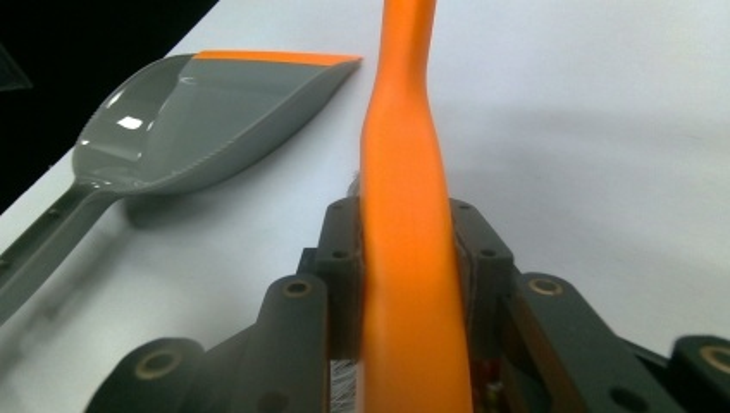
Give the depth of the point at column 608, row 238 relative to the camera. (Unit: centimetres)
Around 12.4 centimetres

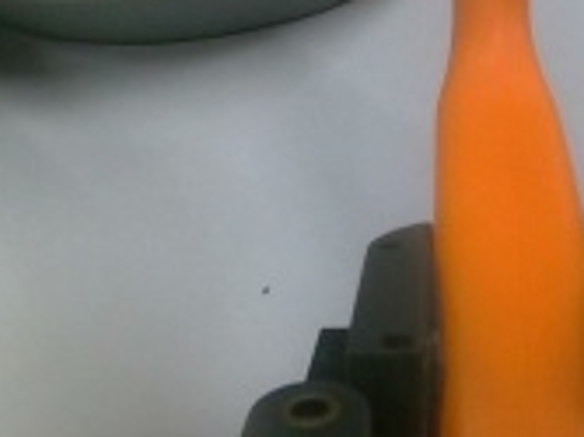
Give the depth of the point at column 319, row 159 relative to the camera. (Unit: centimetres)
Around 22.2 centimetres

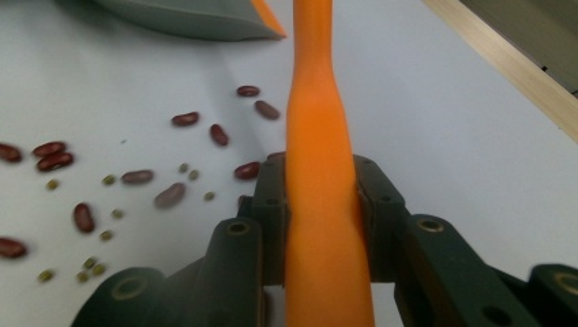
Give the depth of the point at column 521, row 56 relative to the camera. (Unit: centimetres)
Around 32.2 centimetres

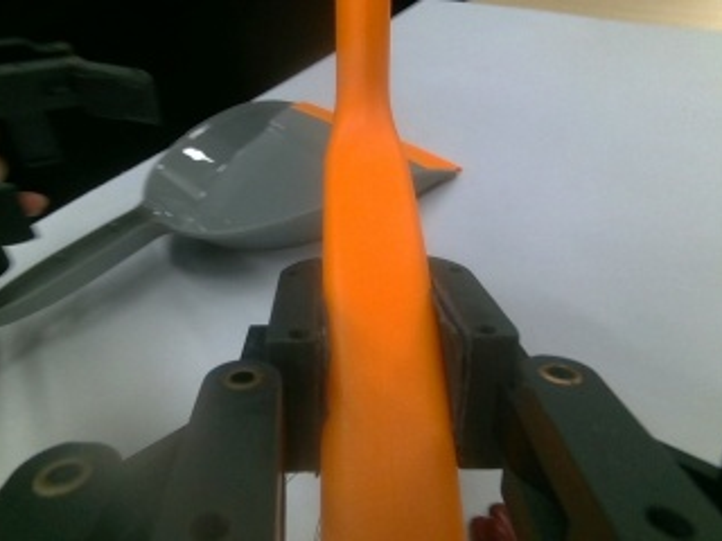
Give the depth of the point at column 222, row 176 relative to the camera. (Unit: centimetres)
Around 34.3 centimetres

